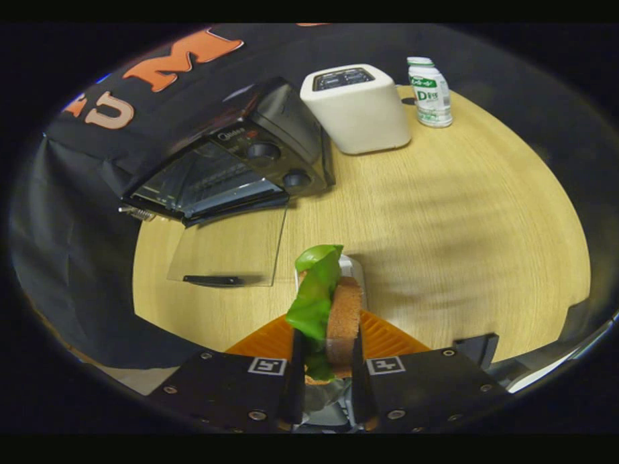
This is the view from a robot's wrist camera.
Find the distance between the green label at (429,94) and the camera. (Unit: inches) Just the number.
9.2

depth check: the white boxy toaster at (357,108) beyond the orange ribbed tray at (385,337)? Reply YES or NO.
YES

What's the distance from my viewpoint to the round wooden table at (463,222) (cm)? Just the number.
22.6

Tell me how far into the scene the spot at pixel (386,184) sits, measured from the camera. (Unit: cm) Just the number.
29.2

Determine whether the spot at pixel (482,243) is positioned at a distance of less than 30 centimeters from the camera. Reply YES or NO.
YES

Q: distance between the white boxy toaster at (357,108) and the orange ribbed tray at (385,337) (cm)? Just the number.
28.5

